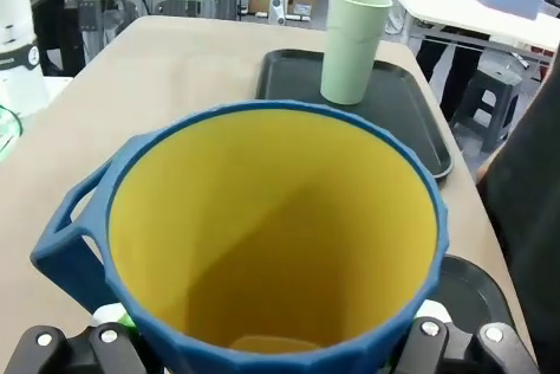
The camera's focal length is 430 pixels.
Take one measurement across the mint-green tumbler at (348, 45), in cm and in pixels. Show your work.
Physical size ≈ 7.0 cm
Endpoints: (327, 39), (374, 54)
Apparent size = √((374 - 327)² + (54 - 39)²) = 49 px
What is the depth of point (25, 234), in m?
0.373
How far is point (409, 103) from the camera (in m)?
0.654
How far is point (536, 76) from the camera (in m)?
3.003
